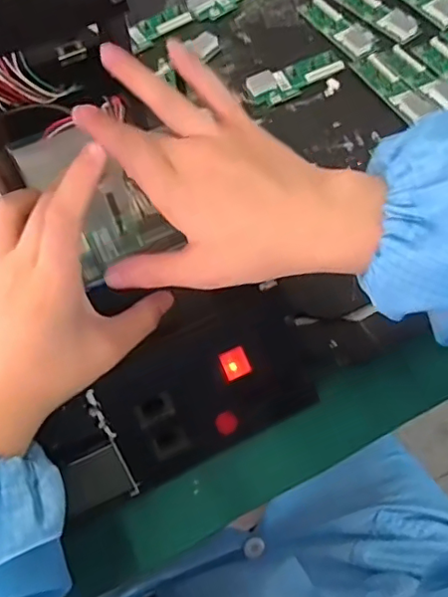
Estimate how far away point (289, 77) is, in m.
0.551
